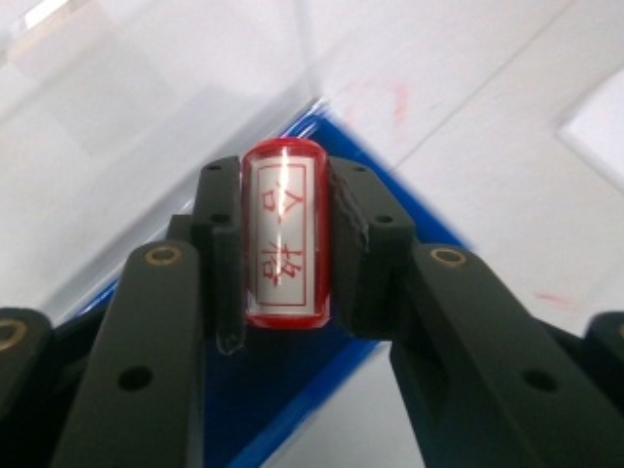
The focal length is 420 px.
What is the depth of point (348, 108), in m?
0.187
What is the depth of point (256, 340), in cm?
15.2
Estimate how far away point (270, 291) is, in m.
0.098
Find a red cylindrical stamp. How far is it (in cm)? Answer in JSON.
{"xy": [285, 234], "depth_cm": 9.8}
